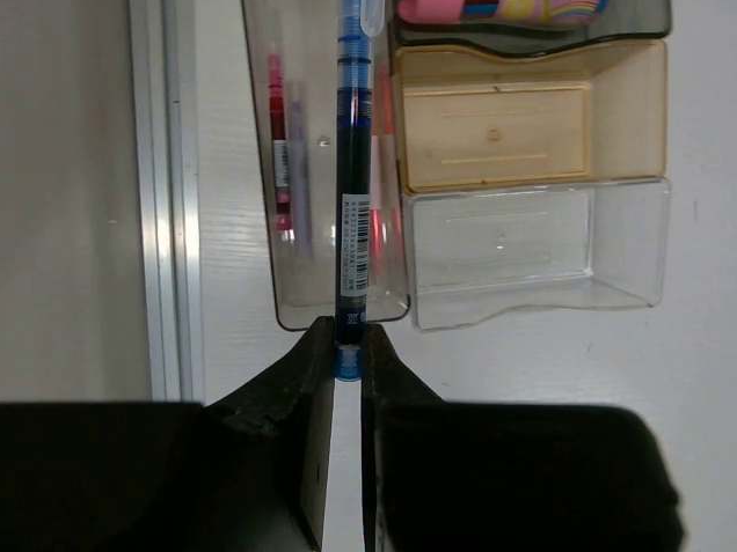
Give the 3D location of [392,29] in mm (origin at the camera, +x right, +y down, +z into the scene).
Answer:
(13, -131, 241)

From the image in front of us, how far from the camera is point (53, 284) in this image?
0.967 feet

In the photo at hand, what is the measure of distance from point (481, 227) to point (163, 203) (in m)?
0.221

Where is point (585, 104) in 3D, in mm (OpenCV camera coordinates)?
(156, -123, 326)

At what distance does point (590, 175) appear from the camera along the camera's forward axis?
1.096 feet

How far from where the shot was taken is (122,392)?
1.021 feet

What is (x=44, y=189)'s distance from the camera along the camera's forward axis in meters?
0.286

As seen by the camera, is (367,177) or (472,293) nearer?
(367,177)

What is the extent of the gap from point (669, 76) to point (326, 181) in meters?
0.264

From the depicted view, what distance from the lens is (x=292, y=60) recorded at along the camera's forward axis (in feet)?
0.974

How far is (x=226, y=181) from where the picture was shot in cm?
30.2

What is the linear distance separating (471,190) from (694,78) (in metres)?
0.190

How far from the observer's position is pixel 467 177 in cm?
32.2

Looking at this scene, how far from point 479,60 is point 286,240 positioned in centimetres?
16.5

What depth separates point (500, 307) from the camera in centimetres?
33.8

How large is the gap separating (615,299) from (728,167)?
5.24 inches

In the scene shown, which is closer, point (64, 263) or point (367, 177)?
point (367, 177)

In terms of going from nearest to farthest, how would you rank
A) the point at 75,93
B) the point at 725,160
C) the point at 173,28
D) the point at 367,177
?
1. the point at 367,177
2. the point at 75,93
3. the point at 173,28
4. the point at 725,160

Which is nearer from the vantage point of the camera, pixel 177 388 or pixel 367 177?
pixel 367 177

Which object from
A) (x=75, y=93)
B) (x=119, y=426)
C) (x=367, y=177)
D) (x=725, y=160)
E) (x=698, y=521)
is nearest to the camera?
(x=119, y=426)

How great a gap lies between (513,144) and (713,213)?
6.82 inches

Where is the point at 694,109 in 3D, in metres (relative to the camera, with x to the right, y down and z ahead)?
(0.244, -0.125, 0.338)

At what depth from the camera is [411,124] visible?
0.313 metres
